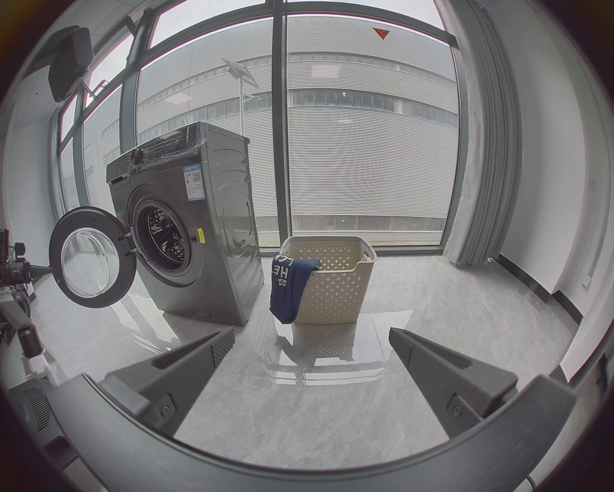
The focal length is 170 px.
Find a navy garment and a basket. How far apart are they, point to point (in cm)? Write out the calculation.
Navy garment: at (291, 274), depth ≈ 56.4 cm
Basket: at (335, 289), depth ≈ 63.8 cm
Gap across the image ≈ 18.4 cm
Depth gap = 63.8 − 56.4 = 7.4 cm
Total distance = √(gap across the image² + depth gap²) = √(18.4² + 7.4²) = 19.8 cm
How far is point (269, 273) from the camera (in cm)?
113.9
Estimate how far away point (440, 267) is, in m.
1.11
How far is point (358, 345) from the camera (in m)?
0.63
